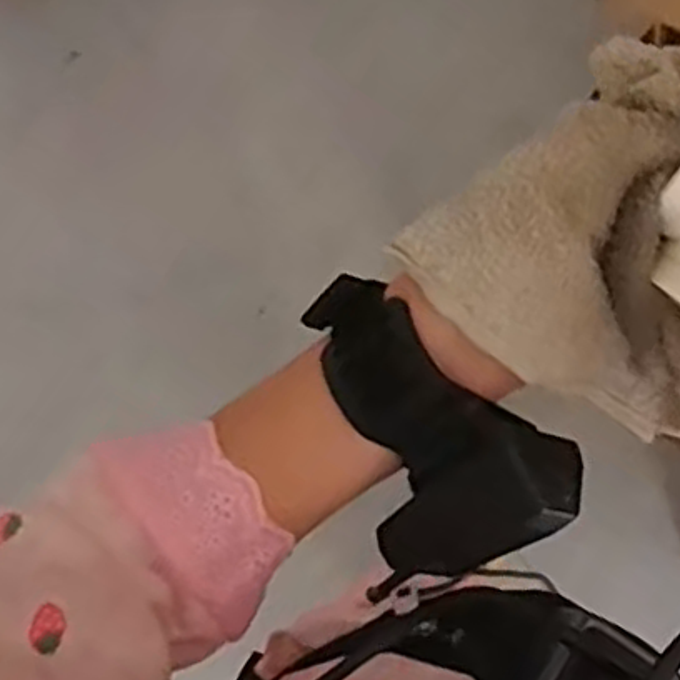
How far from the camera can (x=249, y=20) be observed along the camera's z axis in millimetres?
1602

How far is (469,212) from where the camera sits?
311mm

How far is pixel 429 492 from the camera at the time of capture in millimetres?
332

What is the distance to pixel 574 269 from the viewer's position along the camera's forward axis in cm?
30.1

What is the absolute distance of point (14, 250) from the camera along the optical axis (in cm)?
175.1

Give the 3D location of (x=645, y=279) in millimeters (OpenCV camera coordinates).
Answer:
(93, -19, 306)

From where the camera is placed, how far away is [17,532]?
1.134 feet

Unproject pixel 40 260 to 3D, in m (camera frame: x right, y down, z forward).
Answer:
(-0.465, -0.118, 1.760)

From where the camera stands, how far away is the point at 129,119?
1.665m

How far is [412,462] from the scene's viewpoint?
333mm

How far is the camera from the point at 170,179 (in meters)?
1.720
